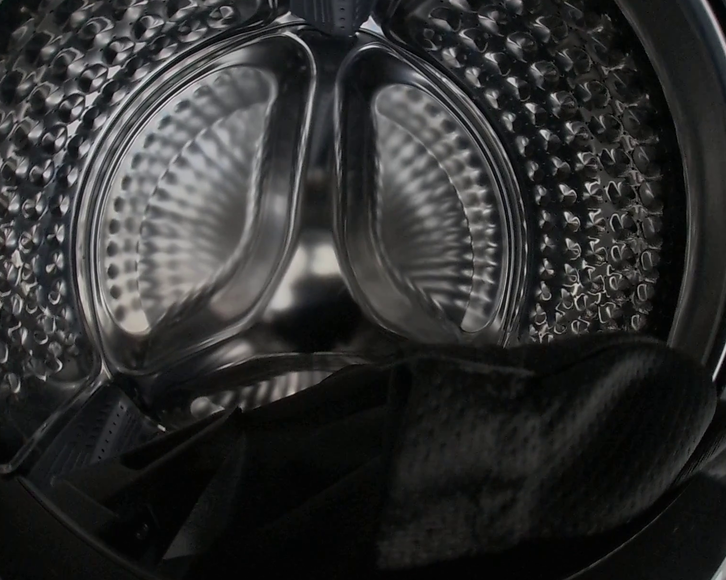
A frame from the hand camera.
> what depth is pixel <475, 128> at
Roughly 183 millimeters from the viewpoint.
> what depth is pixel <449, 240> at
Roughly 215 millimeters from the viewpoint.
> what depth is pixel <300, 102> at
Roughly 149 millimeters from the viewpoint.
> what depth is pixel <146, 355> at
Roughly 170 millimeters from the viewpoint.
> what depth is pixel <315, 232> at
Roughly 165 millimeters from the viewpoint.
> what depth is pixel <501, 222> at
Roughly 222 millimeters from the viewpoint.
